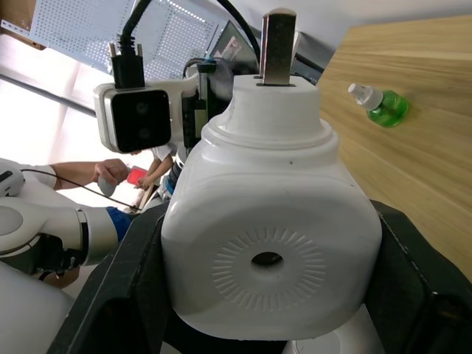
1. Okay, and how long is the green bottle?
78 millimetres
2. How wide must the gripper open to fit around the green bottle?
38 millimetres
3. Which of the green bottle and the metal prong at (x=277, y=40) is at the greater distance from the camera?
The green bottle
